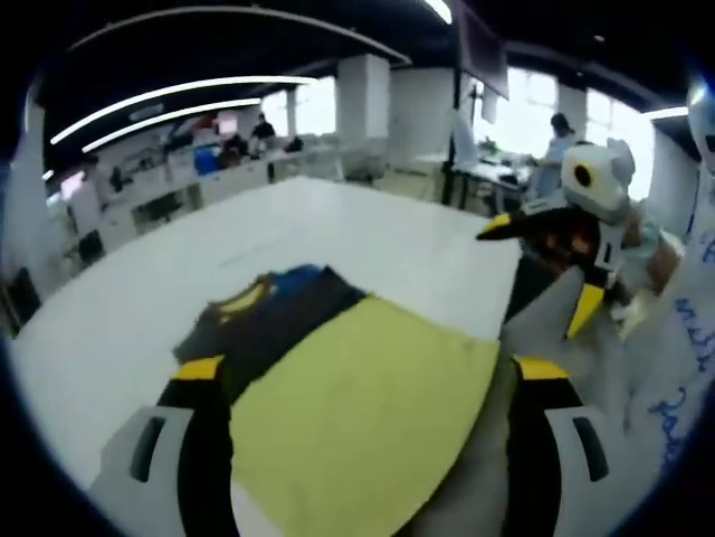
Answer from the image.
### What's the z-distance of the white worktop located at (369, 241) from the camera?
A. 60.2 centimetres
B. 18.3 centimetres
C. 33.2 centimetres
A.

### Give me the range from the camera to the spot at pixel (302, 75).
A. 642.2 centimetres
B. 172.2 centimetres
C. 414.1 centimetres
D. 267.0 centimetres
C.

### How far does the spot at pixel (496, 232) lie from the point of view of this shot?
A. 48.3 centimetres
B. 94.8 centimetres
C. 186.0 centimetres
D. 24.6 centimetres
D.

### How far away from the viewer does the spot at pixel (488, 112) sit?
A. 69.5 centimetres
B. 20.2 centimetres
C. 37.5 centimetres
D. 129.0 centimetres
D.

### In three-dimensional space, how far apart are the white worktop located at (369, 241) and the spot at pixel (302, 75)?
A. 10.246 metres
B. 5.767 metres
B.

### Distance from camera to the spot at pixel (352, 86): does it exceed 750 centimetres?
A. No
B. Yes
A.

